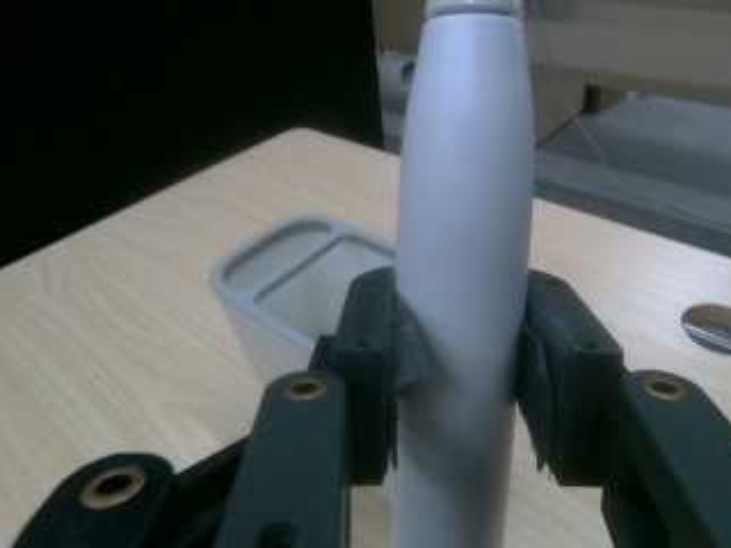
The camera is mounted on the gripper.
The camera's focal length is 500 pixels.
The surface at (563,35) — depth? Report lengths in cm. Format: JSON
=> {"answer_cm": 137.8}
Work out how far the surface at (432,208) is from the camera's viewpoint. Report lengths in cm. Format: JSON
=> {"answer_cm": 8.2}
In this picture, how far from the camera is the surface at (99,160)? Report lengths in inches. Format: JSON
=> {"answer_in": 35.7}
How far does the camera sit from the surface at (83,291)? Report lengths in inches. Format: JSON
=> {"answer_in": 17.6}
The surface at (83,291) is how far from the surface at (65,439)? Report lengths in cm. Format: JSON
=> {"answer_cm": 15.6}
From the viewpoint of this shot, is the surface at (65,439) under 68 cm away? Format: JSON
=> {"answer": true}
